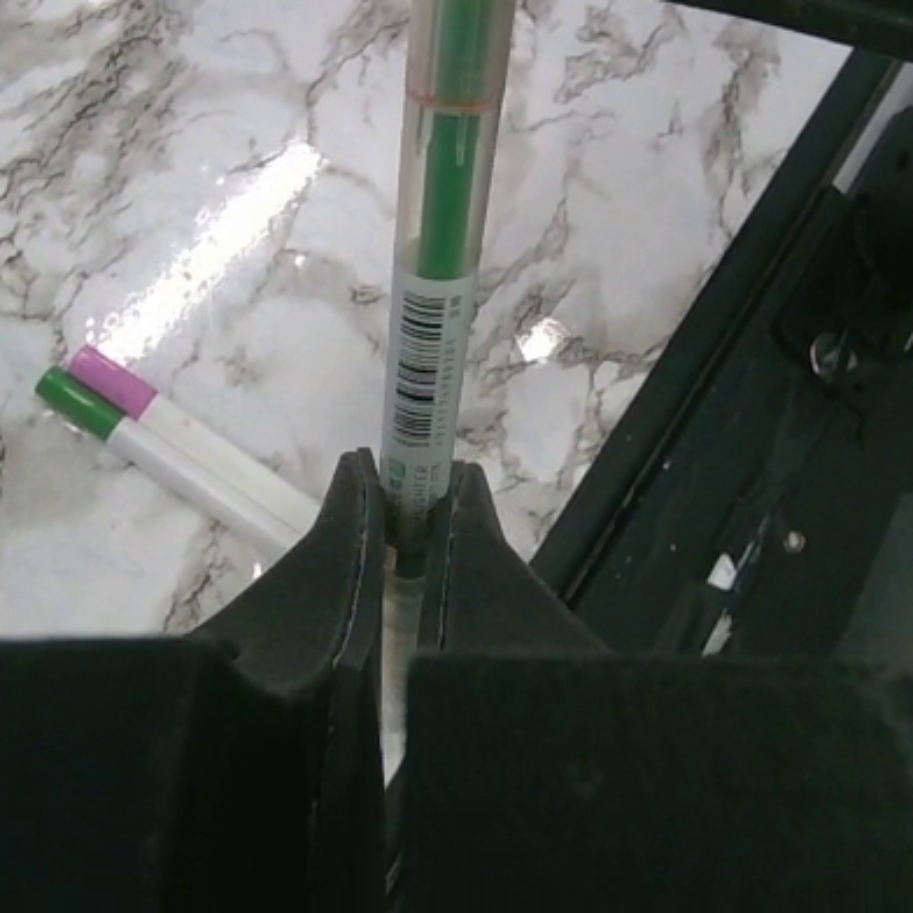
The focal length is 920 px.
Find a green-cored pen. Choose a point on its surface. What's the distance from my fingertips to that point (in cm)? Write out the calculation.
Where the fingertips would meet: at (421, 480), depth ≈ 14.9 cm
Green-cored pen: at (462, 3), depth ≈ 8.7 cm
Ahead = object depth - fingertip depth = 8.7 - 14.9 = -6.2 cm
Right of the fingertips ≈ 0.7 cm
Down from the fingertips ≈ -5.3 cm
Distance = √(ahead² + right² + down²) = √((-6.2)² + 0.7² + (-5.3)²) = 8.2 cm
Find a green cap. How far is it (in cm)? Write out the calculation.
Location: (59, 387)
Edge pixels: (40, 378), (113, 427)
Size in the image = √((113 - 40)² + (427 - 378)²) = 88 px
Real size ≈ 3.0 cm
Depth = focal length × real size / size in the image = 920 × 3.0 / 88 = 31.4 cm
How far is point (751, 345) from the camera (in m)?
0.456
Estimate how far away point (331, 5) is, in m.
0.405
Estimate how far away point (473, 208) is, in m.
0.103
